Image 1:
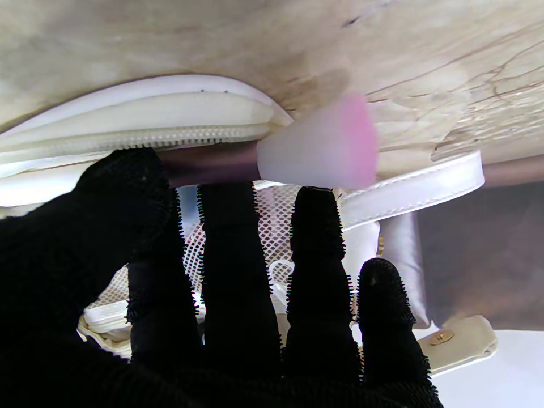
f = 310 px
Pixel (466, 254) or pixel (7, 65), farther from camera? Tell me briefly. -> It's pixel (466, 254).
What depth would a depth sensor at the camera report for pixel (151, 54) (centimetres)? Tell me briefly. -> It's roughly 7 cm from the lens.
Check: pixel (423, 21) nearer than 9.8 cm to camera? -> yes
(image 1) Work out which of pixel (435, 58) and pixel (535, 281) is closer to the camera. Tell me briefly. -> Pixel (435, 58) is closer.
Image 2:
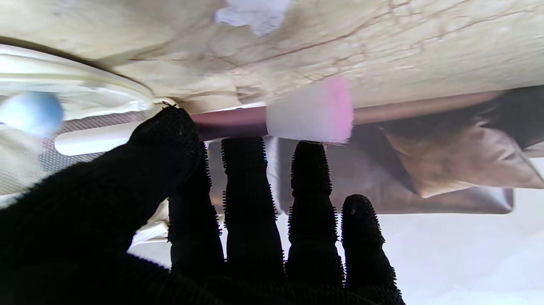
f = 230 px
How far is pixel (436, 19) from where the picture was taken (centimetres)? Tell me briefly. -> 12 cm, roughly.
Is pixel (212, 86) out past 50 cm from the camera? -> no
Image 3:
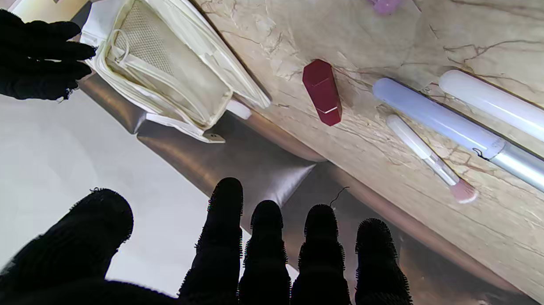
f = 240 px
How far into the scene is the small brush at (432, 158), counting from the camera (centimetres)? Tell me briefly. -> Somewhere near 21 cm.
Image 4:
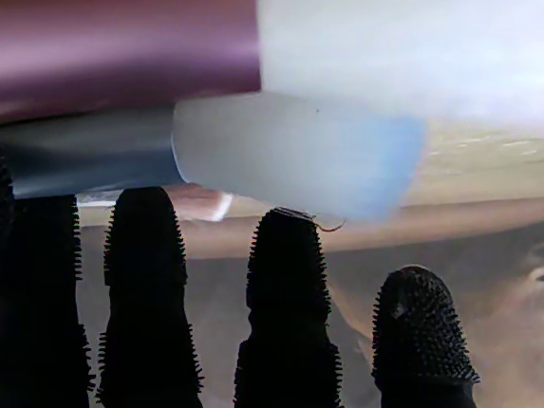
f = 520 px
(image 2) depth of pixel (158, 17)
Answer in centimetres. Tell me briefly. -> 10 cm.
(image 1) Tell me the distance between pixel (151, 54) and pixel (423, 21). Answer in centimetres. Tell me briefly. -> 6 cm
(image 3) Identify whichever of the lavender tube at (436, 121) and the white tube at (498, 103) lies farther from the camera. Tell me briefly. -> The lavender tube is further.
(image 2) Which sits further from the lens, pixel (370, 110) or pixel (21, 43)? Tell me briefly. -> Pixel (370, 110).
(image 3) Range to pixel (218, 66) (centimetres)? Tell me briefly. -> Roughly 36 cm.
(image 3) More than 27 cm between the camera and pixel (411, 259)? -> yes
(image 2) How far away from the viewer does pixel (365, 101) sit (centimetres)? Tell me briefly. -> That's 40 cm.
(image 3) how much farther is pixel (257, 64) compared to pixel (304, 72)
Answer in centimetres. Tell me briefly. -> Approximately 10 cm.
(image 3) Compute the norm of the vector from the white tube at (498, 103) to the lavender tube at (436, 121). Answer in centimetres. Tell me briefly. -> Somewhere around 4 cm.
